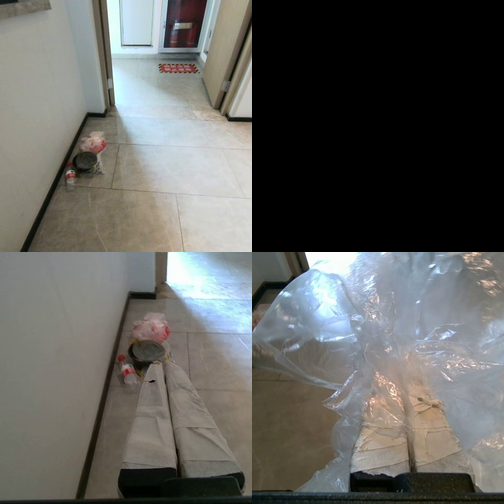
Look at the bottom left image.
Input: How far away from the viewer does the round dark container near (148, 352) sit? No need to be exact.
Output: Approximately 104 cm.
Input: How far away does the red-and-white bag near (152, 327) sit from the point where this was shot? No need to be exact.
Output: 114 cm or so.
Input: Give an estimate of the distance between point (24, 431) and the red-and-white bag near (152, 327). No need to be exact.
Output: They're about 85 cm apart.
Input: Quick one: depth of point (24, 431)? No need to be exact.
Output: 43 cm from the camera.
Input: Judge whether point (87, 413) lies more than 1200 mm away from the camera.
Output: no
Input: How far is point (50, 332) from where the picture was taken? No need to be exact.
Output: 51 cm from the camera.
